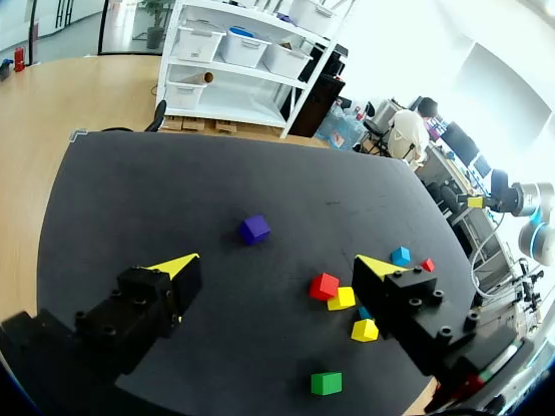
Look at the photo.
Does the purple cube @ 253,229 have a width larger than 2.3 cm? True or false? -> True.
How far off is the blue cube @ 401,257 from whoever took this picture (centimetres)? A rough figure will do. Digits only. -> 37
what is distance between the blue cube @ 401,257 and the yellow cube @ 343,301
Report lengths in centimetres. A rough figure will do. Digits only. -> 21
